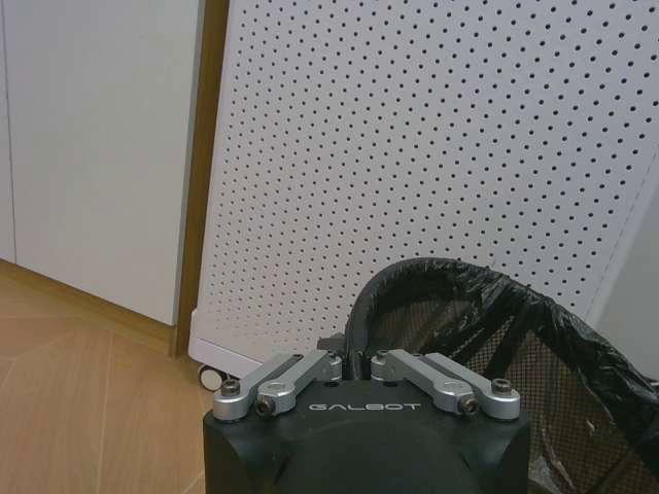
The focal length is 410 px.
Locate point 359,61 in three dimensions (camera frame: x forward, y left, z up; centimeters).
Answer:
(49.8, -3.5, 23.9)

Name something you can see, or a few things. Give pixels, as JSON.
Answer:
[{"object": "bin", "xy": [484, 341]}]

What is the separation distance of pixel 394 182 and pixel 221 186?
10.40 inches

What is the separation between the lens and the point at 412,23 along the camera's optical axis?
0.467m

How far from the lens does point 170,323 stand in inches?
28.70

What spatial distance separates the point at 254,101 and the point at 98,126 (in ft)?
1.021

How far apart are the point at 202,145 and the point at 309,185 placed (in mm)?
214

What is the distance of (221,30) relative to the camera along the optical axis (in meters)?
0.606

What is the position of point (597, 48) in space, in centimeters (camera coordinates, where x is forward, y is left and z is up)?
(41.2, -27.3, 21.1)

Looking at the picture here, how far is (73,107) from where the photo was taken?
687 mm

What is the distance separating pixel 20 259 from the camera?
825mm

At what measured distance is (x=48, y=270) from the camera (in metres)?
0.800

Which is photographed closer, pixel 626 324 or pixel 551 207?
pixel 551 207

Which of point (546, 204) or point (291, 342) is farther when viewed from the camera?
point (291, 342)

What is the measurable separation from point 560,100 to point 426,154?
0.502ft

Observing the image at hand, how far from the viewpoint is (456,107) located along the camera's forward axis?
47.5 cm

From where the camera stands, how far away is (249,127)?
57.0 centimetres

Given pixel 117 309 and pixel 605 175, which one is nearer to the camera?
pixel 605 175
